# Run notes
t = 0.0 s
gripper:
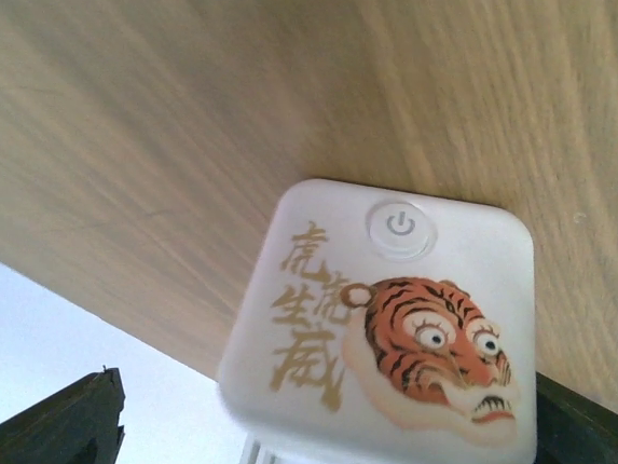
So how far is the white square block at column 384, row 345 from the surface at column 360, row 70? ~0.050 m
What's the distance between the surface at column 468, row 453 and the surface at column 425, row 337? ~0.020 m
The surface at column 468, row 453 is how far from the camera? ~0.066 m
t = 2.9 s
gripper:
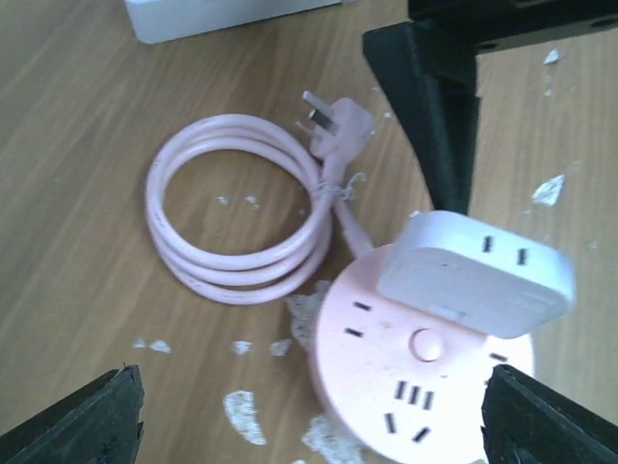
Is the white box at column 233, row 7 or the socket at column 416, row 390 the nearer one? The socket
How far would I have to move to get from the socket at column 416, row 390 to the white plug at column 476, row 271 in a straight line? ~0.065 m
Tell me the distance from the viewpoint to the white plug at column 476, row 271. ~0.146 m
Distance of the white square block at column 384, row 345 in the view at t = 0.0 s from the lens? ~0.076 m
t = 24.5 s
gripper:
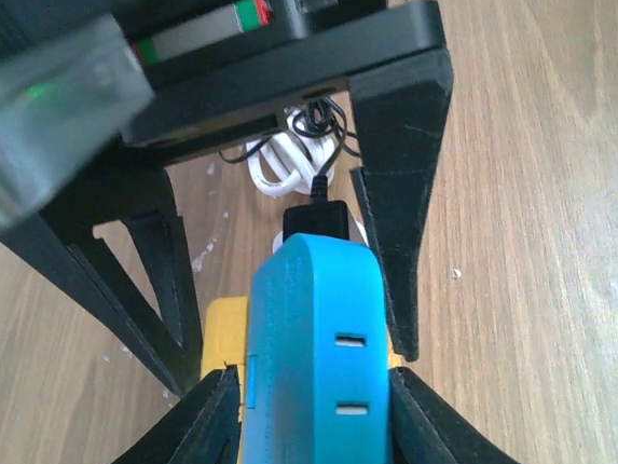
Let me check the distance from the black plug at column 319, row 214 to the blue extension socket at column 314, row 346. ~0.084 m
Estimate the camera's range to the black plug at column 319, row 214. ~0.159 m
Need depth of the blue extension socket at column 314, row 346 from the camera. ~0.080 m
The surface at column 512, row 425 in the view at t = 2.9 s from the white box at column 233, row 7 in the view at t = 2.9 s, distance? ~0.275 m
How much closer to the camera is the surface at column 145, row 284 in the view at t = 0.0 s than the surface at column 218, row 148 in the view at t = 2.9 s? 0.041 m
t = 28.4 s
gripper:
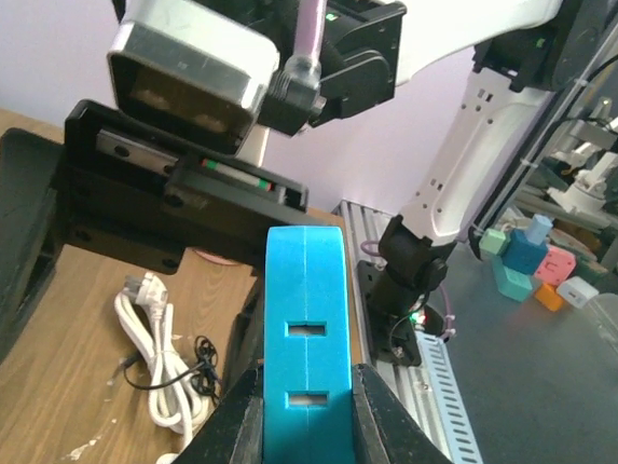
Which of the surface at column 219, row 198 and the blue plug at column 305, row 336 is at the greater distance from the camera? The surface at column 219, row 198
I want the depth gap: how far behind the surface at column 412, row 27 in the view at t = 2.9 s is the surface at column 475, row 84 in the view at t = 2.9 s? ~0.040 m
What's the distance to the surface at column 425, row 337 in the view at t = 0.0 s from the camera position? ~0.076 m
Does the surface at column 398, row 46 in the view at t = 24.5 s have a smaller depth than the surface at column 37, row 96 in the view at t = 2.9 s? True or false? True
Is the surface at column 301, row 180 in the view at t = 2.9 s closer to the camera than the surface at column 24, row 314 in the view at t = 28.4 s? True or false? False
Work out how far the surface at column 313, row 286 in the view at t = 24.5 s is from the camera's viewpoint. ~0.085 m
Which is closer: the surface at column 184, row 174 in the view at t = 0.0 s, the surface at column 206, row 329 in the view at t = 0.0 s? The surface at column 184, row 174 in the view at t = 0.0 s
